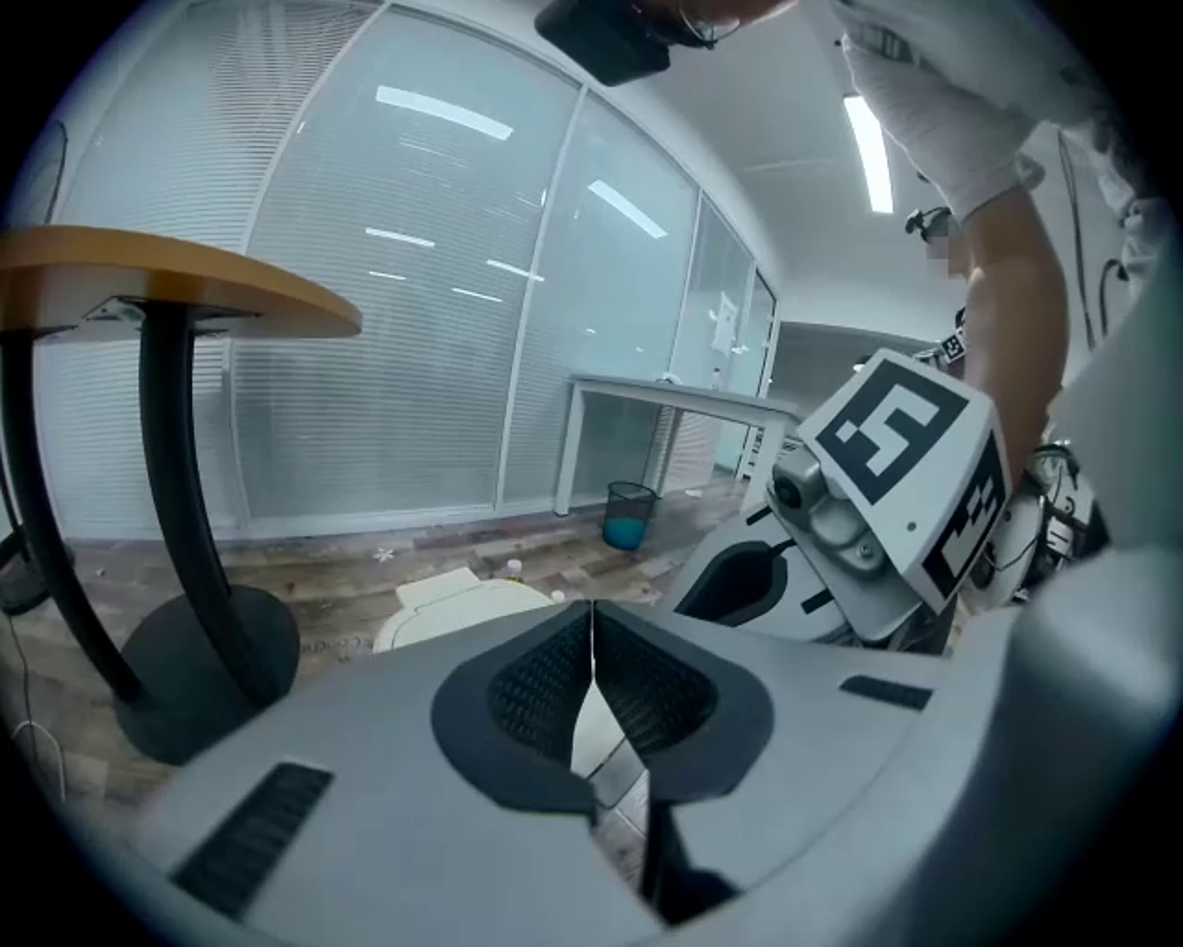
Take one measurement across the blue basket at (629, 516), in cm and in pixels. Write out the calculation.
Physical span ≈ 21.7 cm
Opposite edges: (604, 512), (650, 520)
Apparent span = √((650 − 604)² + (520 − 512)²) = 47 px
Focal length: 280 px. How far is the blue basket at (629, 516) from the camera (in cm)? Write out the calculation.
Distance from the camera = focal length × physical span ÷ apparent span = 280 × 21.7 ÷ 47 = 129.3 cm
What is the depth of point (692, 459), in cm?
233.3
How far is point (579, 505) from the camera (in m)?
1.644
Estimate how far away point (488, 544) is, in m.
1.089
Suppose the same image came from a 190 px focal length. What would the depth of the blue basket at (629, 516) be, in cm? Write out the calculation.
Distance from the camera = focal length × physical span ÷ apparent span = 190 × 21.7 ÷ 47 = 87.7 cm
